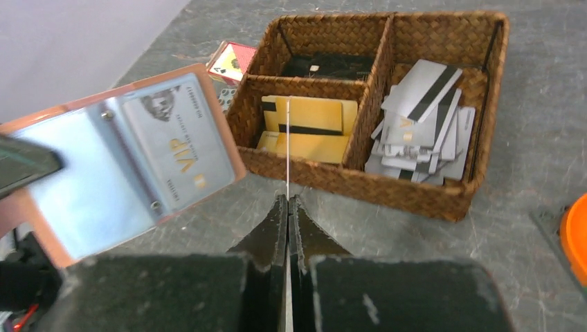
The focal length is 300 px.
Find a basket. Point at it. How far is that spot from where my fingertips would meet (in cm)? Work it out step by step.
Where the fingertips would meet: at (288, 200), depth ≈ 15.0 cm
Basket: at (459, 38), depth ≈ 31.7 cm
Ahead = object depth - fingertip depth = 31.7 - 15.0 = 16.7 cm
Right of the fingertips ≈ 18.0 cm
Down from the fingertips ≈ -15.4 cm
Distance = √(ahead² + right² + down²) = √(16.7² + 18.0² + (-15.4)²) = 29.0 cm
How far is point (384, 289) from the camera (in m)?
0.031
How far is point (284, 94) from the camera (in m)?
0.363
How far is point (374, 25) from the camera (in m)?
0.342
